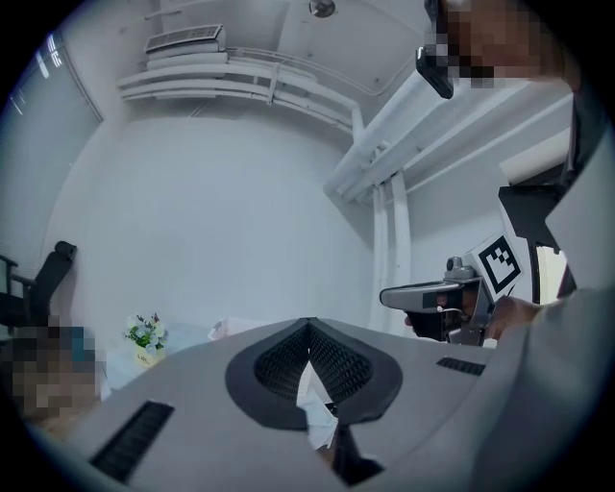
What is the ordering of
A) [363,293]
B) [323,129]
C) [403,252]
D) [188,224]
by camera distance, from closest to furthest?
[403,252], [188,224], [363,293], [323,129]

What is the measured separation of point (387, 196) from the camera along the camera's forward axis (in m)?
0.992

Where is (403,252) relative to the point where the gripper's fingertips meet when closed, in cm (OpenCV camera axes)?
(53.5, -1.7, 63.9)

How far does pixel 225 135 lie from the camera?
1.061 metres

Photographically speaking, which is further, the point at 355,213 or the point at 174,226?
the point at 355,213

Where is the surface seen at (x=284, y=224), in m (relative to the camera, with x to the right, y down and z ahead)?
(-0.178, -0.164, 1.088)

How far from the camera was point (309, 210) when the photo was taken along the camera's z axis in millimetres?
1181

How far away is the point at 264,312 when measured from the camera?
3.015ft

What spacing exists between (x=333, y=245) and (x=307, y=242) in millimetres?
227

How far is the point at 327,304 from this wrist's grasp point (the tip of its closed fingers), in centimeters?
105.2

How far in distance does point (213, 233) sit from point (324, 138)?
1.514m

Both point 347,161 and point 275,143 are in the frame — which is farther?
point 275,143

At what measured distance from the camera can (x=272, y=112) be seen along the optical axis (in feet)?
4.241

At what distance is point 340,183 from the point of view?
111.8 cm

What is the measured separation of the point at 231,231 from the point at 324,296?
2.749 ft

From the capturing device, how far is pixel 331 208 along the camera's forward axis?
4.128ft

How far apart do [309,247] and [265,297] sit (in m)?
0.489

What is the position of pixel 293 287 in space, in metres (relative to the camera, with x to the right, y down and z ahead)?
(-0.107, 0.301, 1.017)

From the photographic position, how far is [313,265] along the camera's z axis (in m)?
1.099

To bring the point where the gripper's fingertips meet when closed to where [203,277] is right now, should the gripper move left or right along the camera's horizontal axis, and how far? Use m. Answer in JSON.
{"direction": "left", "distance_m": 0.706}

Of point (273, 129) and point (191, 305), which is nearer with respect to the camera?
point (191, 305)

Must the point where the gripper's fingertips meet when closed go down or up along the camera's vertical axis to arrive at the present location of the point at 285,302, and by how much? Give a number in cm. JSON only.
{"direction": "down", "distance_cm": 34.3}

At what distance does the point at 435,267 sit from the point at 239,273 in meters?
1.261

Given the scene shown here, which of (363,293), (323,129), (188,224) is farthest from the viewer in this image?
(323,129)

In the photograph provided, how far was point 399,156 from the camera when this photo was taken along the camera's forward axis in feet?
2.392

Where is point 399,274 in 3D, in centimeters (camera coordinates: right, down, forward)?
(50.9, 16.0, 73.2)

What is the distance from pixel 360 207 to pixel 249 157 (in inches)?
44.96
